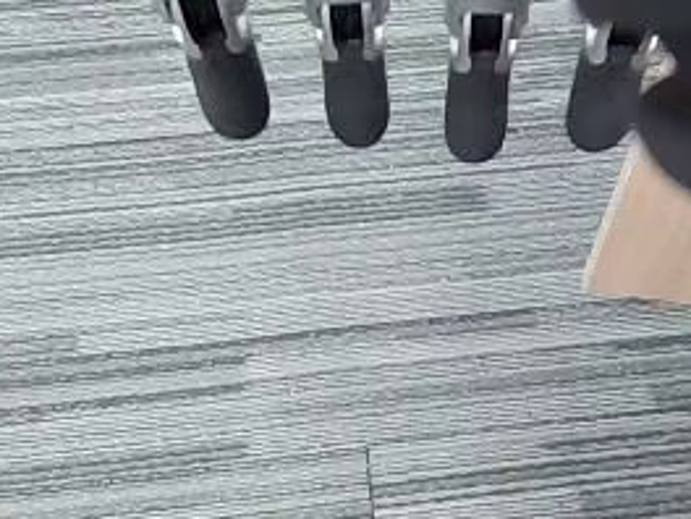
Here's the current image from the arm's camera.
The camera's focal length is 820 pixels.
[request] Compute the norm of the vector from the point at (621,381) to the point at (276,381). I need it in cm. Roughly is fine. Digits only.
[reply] 22
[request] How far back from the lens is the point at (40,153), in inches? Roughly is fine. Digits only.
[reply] 24
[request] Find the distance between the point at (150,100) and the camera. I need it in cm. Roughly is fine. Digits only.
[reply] 63
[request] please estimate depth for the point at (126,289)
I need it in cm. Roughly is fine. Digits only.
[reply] 55
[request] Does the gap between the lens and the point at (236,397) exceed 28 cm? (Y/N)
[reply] Y
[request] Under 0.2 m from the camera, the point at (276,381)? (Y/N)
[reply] N
